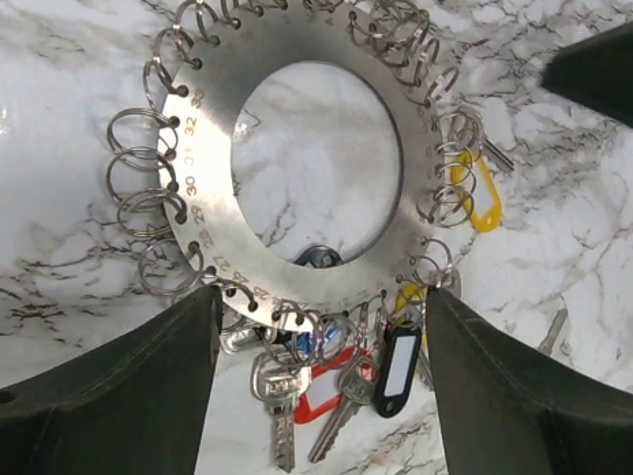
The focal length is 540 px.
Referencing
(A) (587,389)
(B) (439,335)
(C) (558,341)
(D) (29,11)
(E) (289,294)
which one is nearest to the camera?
(A) (587,389)

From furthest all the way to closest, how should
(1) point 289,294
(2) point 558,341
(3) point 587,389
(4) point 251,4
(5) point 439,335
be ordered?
(2) point 558,341 > (1) point 289,294 > (4) point 251,4 > (5) point 439,335 > (3) point 587,389

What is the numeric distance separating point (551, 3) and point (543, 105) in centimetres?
5.9

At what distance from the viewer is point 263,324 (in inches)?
8.52

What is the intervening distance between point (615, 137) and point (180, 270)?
0.988 ft

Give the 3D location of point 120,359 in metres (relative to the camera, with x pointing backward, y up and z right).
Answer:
(-0.095, -0.021, -0.034)

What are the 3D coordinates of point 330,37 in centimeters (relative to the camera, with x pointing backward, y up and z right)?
(-22.6, 8.5, 0.6)

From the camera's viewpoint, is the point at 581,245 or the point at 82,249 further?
the point at 581,245

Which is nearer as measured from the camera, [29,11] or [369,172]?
[29,11]

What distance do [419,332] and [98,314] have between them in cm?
14.8

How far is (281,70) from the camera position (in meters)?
0.216

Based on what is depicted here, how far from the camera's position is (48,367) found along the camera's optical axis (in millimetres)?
183

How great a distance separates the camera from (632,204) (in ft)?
1.200

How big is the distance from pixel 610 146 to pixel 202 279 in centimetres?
28.7

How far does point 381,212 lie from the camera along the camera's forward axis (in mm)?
249

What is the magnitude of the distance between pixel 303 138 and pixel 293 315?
0.244 feet

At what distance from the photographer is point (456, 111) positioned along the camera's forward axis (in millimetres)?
268

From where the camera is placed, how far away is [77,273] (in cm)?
18.4

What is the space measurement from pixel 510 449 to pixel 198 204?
0.152m

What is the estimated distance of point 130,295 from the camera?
0.194 meters

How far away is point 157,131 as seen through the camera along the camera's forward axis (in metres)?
0.193

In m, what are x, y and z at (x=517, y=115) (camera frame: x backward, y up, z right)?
(-0.293, 0.069, 0.113)
